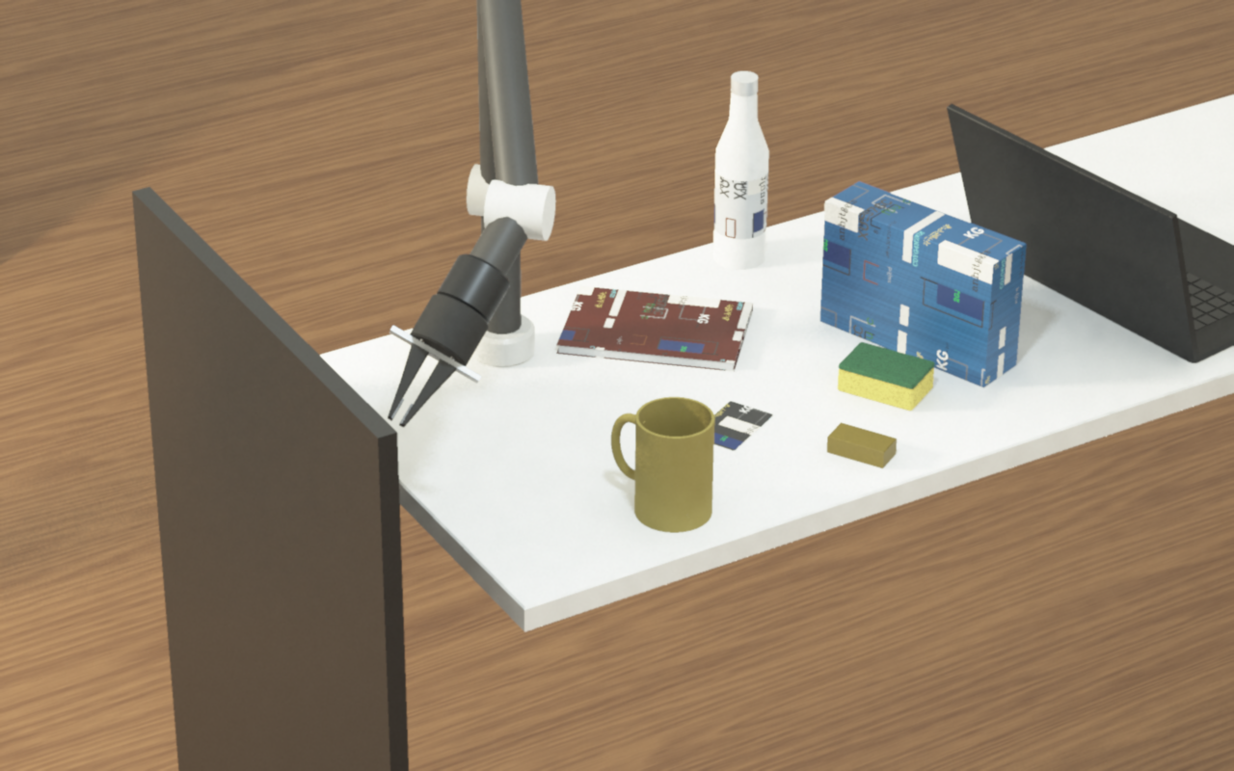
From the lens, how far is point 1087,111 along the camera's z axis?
5.515m

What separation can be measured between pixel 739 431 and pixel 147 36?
8.573 feet

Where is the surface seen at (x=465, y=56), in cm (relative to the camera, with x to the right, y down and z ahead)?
(-26.7, -58.0, 568.5)

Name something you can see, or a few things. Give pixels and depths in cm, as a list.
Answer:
- card (737, 424): 342.7 cm
- box (861, 445): 335.5 cm

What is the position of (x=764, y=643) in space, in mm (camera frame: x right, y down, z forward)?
(192, 334, 4182)

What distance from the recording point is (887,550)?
4.366m

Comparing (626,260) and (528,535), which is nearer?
(528,535)

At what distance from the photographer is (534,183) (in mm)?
3208

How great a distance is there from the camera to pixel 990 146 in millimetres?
3597

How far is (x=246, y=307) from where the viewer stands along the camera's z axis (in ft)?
10.293

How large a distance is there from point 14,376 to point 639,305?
56.95 inches

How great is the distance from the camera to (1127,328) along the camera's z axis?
11.817 feet

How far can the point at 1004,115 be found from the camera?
550.0 cm

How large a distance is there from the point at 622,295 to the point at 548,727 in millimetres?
660

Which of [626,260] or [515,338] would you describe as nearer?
[515,338]

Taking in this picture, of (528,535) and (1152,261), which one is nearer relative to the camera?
(528,535)

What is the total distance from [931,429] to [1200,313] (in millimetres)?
392

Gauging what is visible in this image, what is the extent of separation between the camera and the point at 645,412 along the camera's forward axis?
3.249 metres
